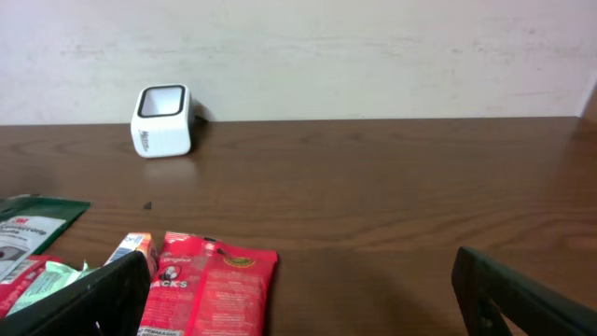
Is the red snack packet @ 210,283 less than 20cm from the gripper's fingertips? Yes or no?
yes
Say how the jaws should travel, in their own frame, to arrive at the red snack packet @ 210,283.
left 6.9cm, then down 11.4cm, then forward 10.9cm
